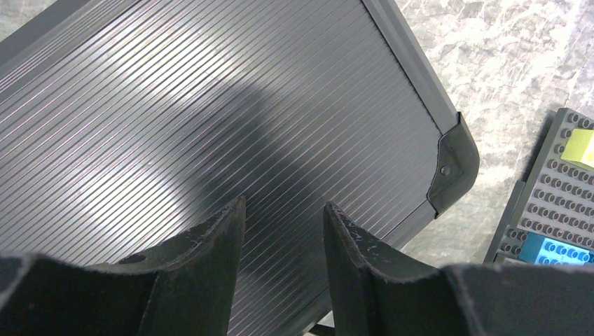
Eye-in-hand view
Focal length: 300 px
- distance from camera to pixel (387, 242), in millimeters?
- 176 millimeters
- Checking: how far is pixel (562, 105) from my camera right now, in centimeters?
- 31.6 centimeters
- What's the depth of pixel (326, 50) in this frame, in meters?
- 0.146 meters
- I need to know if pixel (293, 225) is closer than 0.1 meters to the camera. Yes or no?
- no
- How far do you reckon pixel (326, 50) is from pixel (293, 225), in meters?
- 0.090 meters
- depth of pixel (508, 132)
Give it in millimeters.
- 305 millimeters
